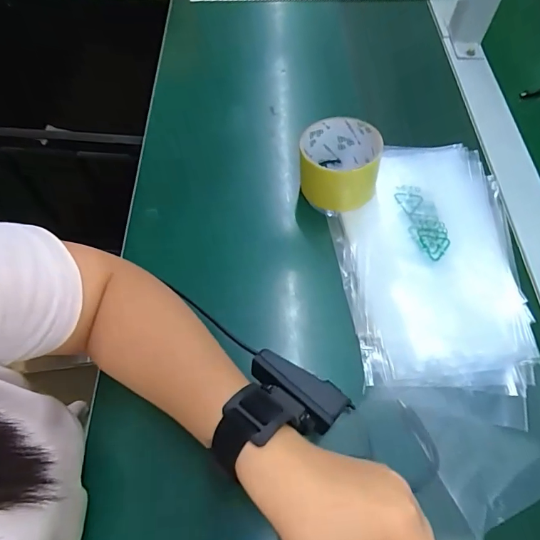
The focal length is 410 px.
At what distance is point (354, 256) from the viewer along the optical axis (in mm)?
400

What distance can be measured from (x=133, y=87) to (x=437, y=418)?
1003 mm

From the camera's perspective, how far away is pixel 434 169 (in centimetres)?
45.5

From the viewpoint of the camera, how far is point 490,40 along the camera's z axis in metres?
0.585

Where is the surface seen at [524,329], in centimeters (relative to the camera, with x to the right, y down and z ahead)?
(22.6, 5.3, 36.3)

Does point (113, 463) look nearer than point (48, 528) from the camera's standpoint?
No

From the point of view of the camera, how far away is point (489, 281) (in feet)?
1.257

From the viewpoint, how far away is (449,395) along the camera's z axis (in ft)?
1.125

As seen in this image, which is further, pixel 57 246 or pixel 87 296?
pixel 87 296

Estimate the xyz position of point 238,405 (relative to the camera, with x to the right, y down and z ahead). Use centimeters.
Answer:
(-1.9, 8.3, 25.1)

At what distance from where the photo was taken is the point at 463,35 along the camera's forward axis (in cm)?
57.3

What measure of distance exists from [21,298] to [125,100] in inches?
37.85

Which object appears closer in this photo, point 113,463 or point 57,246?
point 57,246

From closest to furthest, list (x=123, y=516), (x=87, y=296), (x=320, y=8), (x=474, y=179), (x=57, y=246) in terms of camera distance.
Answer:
(x=57, y=246)
(x=87, y=296)
(x=123, y=516)
(x=474, y=179)
(x=320, y=8)

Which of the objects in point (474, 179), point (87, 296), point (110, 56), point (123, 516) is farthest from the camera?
point (110, 56)

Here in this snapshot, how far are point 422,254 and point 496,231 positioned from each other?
3.34 inches

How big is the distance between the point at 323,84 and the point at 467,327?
0.580 meters

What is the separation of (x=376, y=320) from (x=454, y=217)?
0.146 metres

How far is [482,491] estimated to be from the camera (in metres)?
0.305

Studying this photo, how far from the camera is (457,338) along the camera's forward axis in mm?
360

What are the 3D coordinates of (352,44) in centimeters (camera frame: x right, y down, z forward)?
(14.4, -39.2, 70.9)

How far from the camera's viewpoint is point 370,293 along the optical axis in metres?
0.379

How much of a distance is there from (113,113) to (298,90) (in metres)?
0.570
